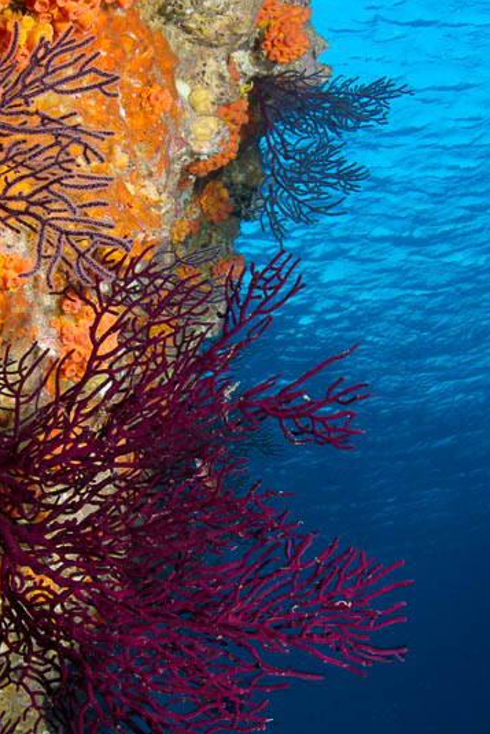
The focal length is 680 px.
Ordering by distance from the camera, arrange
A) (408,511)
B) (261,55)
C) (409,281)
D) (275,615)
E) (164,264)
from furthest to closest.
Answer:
(408,511) → (409,281) → (261,55) → (164,264) → (275,615)

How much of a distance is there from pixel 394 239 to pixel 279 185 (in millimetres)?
15209

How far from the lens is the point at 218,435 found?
418cm

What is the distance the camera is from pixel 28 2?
451 cm

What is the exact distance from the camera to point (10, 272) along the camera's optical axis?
4036mm

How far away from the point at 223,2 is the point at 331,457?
3474 cm

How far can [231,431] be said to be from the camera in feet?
14.5

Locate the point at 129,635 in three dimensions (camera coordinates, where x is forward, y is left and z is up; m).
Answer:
(3.53, 0.62, -1.45)

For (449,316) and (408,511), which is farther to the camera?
(408,511)

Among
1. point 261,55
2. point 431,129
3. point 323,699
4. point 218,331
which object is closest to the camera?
point 261,55

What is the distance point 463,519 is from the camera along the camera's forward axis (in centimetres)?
4581

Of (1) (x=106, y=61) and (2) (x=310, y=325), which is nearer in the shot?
(1) (x=106, y=61)

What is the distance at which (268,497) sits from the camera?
161 inches

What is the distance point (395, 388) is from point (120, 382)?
107ft

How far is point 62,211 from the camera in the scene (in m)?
4.15

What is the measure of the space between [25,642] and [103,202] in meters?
2.74

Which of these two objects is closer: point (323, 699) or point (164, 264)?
point (164, 264)

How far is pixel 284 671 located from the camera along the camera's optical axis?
3.40 meters

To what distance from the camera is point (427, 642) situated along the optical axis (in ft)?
189

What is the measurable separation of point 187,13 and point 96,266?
3381 millimetres

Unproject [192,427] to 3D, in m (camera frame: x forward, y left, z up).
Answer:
(4.21, 0.33, -0.38)

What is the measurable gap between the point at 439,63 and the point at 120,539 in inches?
713

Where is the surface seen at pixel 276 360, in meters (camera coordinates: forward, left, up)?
(32.27, -1.48, 0.26)
